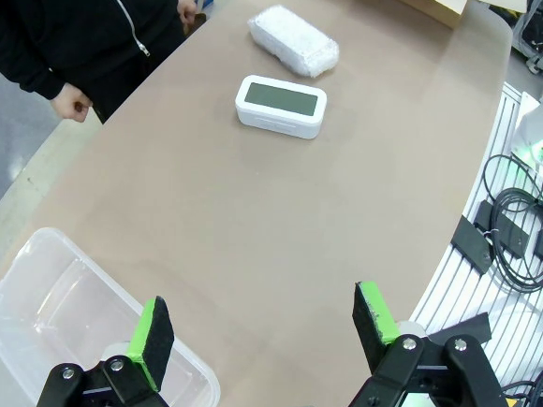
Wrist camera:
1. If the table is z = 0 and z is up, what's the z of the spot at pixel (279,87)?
About 0.044 meters.
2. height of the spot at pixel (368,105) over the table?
About 0.000 meters.
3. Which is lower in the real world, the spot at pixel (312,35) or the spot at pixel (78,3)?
The spot at pixel (312,35).
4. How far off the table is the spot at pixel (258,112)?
About 0.043 meters.
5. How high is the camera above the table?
About 0.476 meters.
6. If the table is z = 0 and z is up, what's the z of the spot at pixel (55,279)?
About 0.019 meters.
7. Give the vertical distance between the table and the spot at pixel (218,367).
About 0.000 meters.
